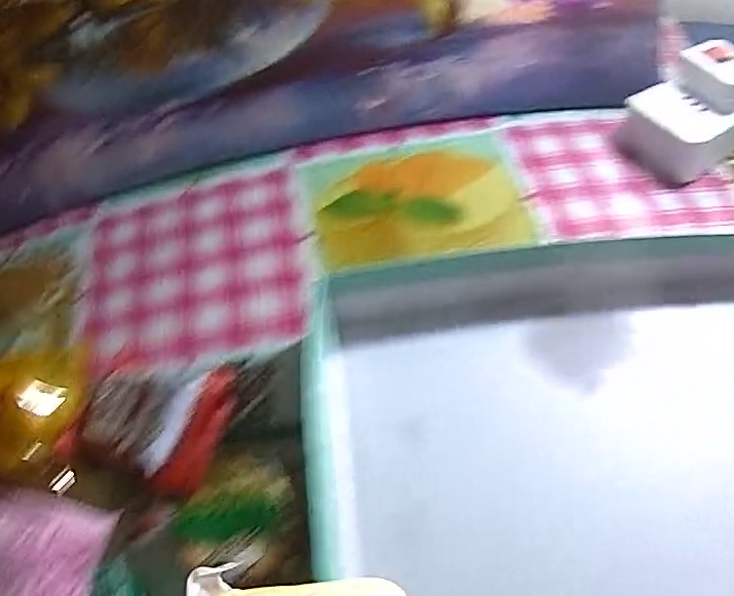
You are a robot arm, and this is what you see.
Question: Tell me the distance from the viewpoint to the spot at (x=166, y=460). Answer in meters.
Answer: 0.213 m

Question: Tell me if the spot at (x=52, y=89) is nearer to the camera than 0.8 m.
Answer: yes

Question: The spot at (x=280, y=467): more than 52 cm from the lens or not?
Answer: no

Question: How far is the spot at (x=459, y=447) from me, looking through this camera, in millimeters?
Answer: 243 mm

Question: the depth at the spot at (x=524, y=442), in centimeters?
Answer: 24.1 cm

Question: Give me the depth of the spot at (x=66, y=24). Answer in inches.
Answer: 11.9 in

